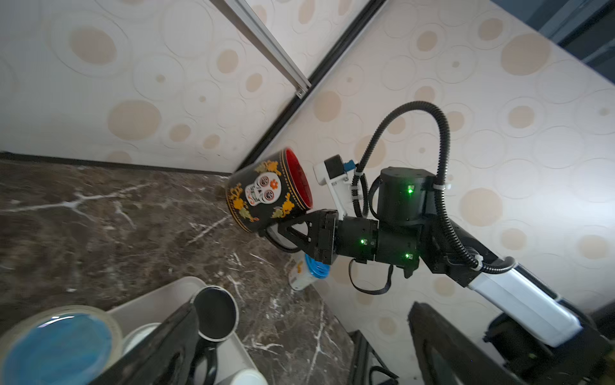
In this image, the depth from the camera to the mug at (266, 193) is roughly 31 cm.
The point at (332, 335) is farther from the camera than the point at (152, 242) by 20 cm.
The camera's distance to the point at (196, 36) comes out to 45 cm.
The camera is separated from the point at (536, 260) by 58 cm.
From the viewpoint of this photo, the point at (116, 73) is 41 cm away.
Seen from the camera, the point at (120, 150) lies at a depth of 51 cm.
